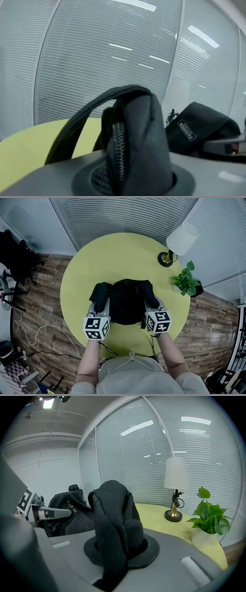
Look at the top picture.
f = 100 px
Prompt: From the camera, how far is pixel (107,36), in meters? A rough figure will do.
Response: 0.66 meters

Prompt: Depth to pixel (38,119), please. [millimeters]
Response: 692 millimeters

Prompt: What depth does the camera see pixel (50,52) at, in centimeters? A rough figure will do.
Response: 63 centimeters

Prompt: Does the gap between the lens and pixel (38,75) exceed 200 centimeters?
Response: No

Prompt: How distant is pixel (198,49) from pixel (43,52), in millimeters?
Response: 1378 millimeters

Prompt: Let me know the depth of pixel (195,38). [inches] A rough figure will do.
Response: 28 inches

